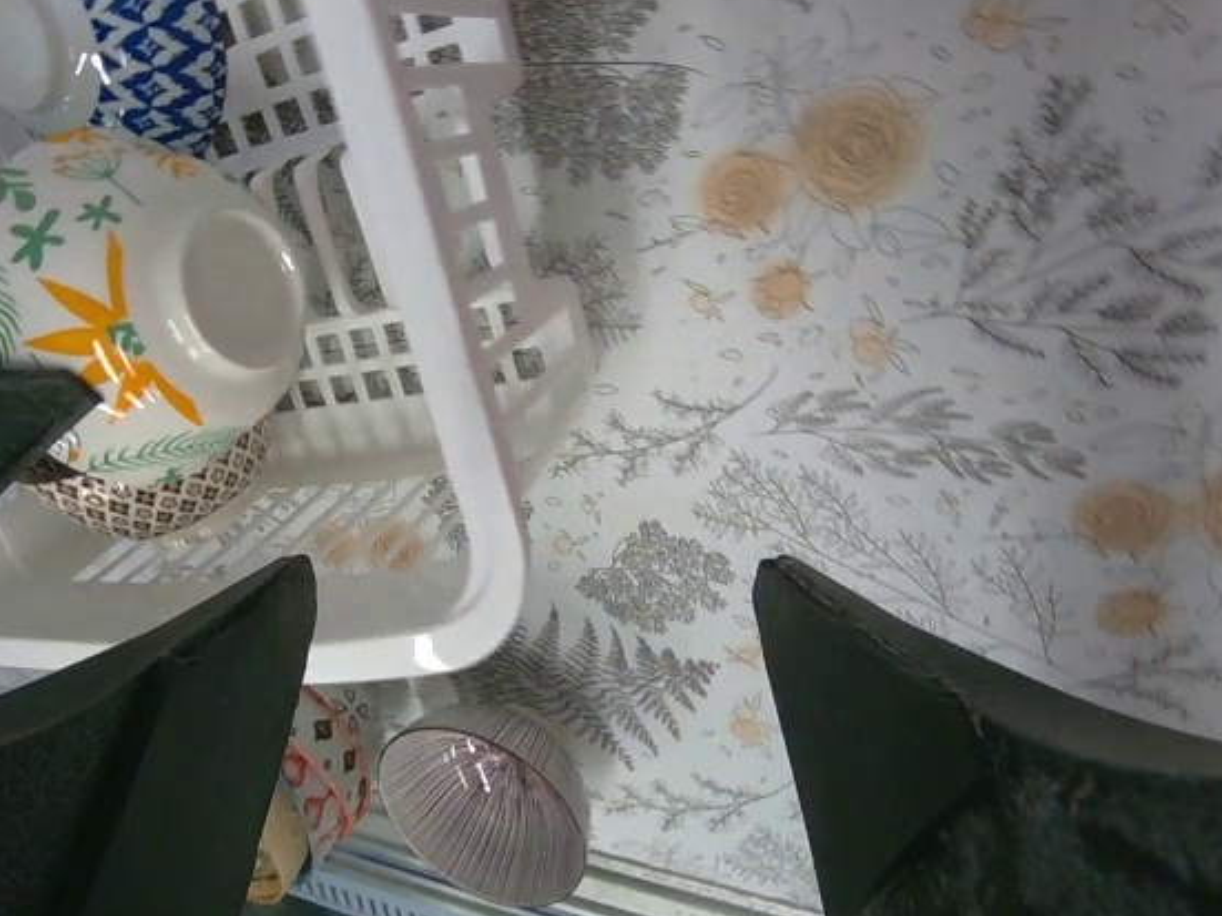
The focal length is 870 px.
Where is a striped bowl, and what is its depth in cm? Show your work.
Location: (477, 781)
Edges: (415, 723), (575, 883)
Size in pixels = √((575 - 415)² + (883 - 723)²) = 226 px
Physical size ≈ 11.1 cm
Distance from the camera = focal length × physical size / size in pixels = 870 × 11.1 / 226 = 42.7 cm
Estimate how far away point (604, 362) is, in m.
0.362
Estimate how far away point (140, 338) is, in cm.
26.3
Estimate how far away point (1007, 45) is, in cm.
26.3
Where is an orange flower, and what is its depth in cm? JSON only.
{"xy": [109, 338], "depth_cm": 25.9}
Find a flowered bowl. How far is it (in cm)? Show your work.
Location: (118, 265)
Edges: (15, 155), (242, 431)
Size in pixels = √((242 - 15)² + (431 - 155)²) = 357 px
Physical size ≈ 11.2 cm
Distance from the camera = focal length × physical size / size in pixels = 870 × 11.2 / 357 = 27.3 cm
